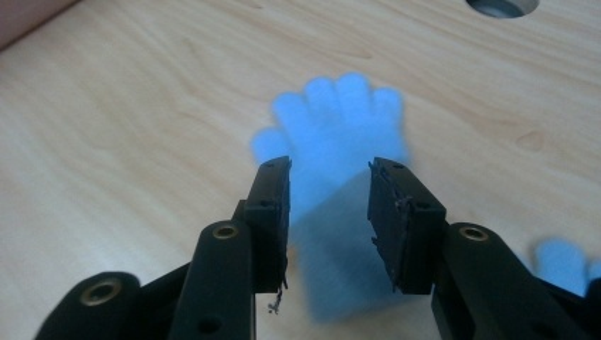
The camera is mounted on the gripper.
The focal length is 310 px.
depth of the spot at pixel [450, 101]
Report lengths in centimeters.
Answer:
18.2 centimetres
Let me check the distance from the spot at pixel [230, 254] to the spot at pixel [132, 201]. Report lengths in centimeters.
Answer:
13.4 centimetres
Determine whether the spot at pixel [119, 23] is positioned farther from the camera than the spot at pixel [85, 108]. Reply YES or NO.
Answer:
YES
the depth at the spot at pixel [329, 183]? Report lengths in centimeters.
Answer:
14.8 centimetres
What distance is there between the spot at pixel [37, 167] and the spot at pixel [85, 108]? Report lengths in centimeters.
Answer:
4.7 centimetres
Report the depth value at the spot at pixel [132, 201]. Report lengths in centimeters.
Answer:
17.0 centimetres
